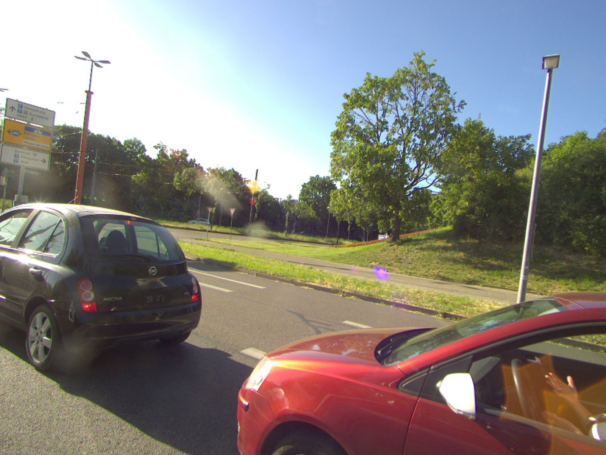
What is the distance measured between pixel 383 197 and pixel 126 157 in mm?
57673

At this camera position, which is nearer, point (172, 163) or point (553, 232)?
point (553, 232)

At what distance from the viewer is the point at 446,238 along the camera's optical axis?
2270 cm

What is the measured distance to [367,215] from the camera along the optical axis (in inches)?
1634

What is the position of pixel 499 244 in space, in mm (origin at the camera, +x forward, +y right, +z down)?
(19878, 10410, 868)

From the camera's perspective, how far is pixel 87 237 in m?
3.56

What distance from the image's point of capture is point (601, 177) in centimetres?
1956

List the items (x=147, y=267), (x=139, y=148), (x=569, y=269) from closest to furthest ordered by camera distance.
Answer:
(x=147, y=267)
(x=569, y=269)
(x=139, y=148)

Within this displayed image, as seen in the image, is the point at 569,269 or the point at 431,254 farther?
the point at 431,254

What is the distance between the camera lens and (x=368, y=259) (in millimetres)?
22246

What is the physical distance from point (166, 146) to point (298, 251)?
56.6 m

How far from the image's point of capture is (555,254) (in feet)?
58.0

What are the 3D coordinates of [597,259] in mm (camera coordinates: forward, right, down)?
(16563, 13026, 1368)

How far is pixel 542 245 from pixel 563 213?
67.0 inches

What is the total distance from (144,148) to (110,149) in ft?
32.9

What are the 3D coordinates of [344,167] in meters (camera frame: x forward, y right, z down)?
(21.76, 2.38, -3.33)

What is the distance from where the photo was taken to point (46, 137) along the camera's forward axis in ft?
68.2

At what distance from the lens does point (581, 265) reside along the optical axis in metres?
16.4

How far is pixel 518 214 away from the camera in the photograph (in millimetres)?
19666

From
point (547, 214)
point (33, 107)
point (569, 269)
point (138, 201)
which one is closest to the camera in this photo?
point (569, 269)

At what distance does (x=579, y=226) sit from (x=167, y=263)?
64.3 feet

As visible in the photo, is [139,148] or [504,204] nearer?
[504,204]

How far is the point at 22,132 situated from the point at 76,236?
21.3 m
